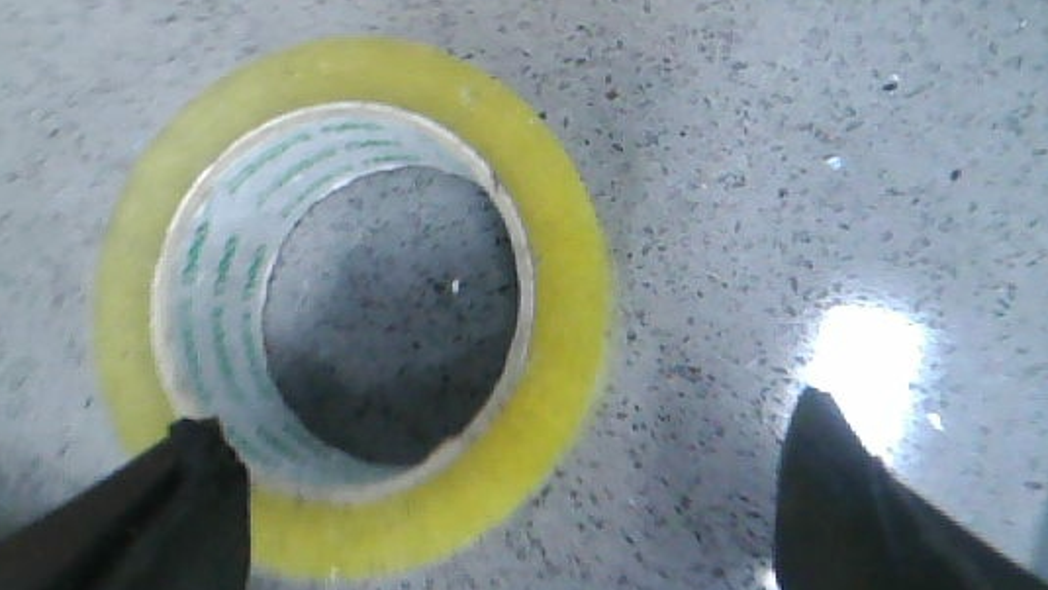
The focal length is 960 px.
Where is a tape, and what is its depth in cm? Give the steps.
Pixel: (326, 112)
Edges: (164, 129), (547, 472)
Size in the image = sqrt((547 - 164)^2 + (472 - 129)^2) = 514 px
Actual size ≈ 11.1 cm
Distance from the camera = focal length * actual size / size in the image = 960 * 11.1 / 514 = 20.7 cm
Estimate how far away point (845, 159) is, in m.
0.23
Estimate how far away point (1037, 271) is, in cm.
22.3
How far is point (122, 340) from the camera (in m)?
0.20
